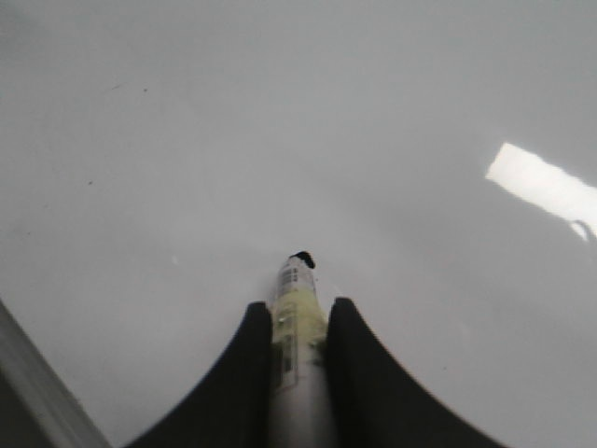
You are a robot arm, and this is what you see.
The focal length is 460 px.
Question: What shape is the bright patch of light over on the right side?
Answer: It is a slanted, elongated strip, roughly like a rectangle.

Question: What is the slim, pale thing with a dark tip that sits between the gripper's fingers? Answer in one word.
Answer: Marker

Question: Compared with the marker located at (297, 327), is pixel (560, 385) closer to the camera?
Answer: no

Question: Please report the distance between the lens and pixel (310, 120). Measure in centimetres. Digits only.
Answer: 22.2

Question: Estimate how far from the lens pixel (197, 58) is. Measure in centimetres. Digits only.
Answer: 24.4

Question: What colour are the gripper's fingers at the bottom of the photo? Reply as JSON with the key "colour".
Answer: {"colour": "black"}

